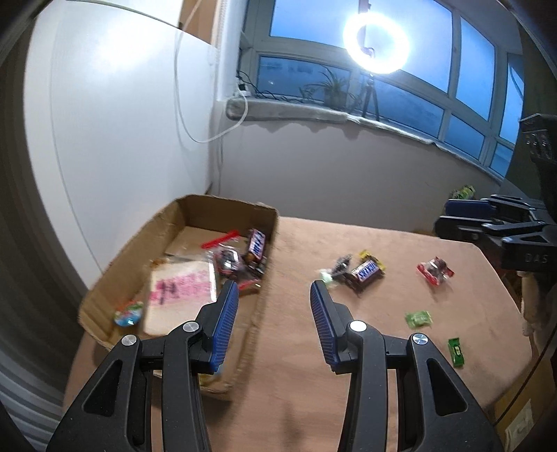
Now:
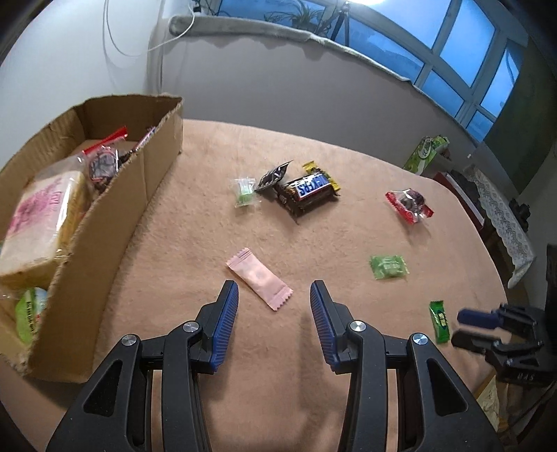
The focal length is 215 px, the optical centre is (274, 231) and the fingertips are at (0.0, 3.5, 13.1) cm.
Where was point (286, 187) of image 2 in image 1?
[351, 274]
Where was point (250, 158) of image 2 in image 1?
[323, 251]
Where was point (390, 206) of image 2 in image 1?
[420, 275]
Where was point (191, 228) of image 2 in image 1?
[295, 304]
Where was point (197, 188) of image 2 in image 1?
[293, 276]
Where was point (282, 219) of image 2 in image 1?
[349, 295]
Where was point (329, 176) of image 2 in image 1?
[377, 259]
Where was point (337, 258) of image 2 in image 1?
[384, 317]
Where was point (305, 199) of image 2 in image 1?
[364, 281]
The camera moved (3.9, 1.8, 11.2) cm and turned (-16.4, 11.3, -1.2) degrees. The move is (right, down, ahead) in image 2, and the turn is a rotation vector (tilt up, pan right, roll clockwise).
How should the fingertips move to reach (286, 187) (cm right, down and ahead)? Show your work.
Match in image 1: (351, 274)
Lens distortion: too large to triangulate
Depth: about 19.4 cm
Right of the camera = (x - centre x) * depth / focal length = (286 - 274) * 19.4 / 215 = 1.1 cm
Down from the camera = (y - centre y) * depth / focal length = (187 - 231) * 19.4 / 215 = -4.0 cm
From the fingertips = (right, down, depth) - fingertips = (1.1, -4.0, 19.4) - (0.0, 3.5, 13.1) = (1.1, -7.5, 6.3) cm
Would closing now pinch that exact spot? no
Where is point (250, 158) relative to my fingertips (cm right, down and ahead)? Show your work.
Match in image 1: (323, 251)
Lens distortion: too large to triangulate
Depth: about 23.8 cm
Right of the camera: about -2.9 cm
Down from the camera: about -8.5 cm
From the fingertips = (right, down, depth) - fingertips = (-2.9, -8.5, 23.8) - (0.0, 3.5, 13.1) = (-2.9, -12.0, 10.7) cm
Would closing now pinch that exact spot? no
